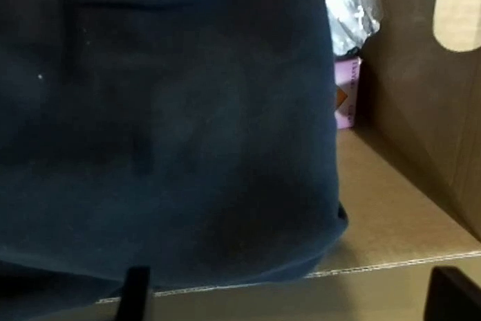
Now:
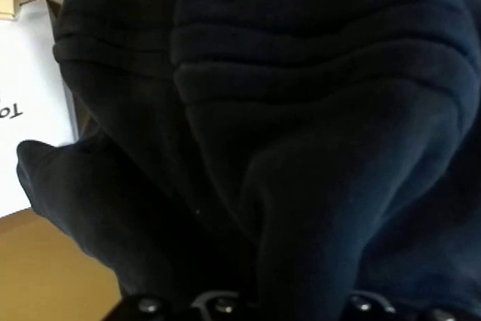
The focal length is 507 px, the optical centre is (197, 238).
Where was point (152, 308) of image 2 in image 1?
on the gripper
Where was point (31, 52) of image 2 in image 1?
out of view
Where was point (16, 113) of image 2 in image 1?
out of view
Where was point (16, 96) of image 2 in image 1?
out of view
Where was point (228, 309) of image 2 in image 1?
on the gripper
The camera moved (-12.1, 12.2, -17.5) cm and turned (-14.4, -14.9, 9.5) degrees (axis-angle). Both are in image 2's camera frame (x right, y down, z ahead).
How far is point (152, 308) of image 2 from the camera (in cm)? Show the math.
Same point in image 1: it moves with the camera, so can't triangulate
Depth: about 13.0 cm
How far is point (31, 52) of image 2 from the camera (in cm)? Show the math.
Same point in image 1: out of view, so can't triangulate
Depth: about 62.0 cm
